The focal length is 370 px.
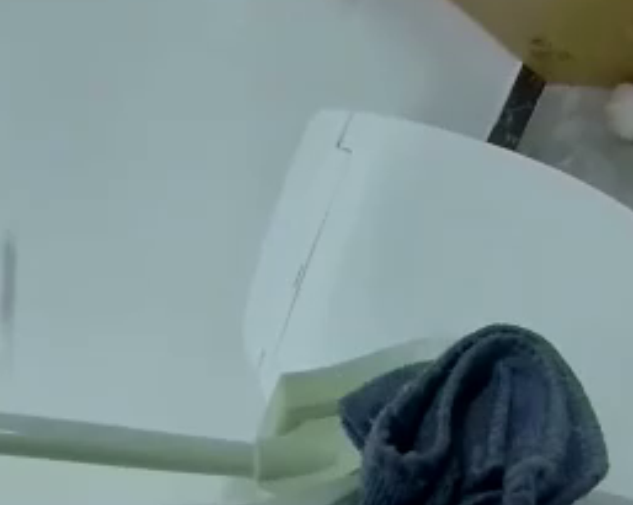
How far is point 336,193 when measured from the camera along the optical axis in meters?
0.452

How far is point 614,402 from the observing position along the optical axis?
0.124m

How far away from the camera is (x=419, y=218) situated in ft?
0.964

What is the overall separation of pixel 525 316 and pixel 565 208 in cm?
6.6

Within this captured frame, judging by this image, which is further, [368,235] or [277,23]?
[277,23]

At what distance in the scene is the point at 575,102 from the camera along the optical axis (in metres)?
0.675

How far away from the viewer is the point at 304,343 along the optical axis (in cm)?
44.3

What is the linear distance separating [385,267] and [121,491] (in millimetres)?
1038

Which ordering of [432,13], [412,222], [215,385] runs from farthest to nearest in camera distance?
[215,385]
[432,13]
[412,222]

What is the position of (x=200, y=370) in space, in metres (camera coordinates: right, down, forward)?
(-0.272, 0.261, 0.853)

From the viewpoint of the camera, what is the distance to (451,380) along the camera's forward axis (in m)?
0.084

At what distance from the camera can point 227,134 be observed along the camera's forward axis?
0.686 metres

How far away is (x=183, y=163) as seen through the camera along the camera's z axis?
68.5cm

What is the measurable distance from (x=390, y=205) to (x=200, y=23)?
0.505 m

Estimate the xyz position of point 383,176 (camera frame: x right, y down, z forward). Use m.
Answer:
(0.063, -0.076, 0.362)

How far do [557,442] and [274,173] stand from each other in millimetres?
708

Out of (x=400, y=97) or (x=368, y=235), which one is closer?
(x=368, y=235)

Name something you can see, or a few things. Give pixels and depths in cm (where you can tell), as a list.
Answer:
- brush (50,439)
- cloth (479,434): 7.5 cm
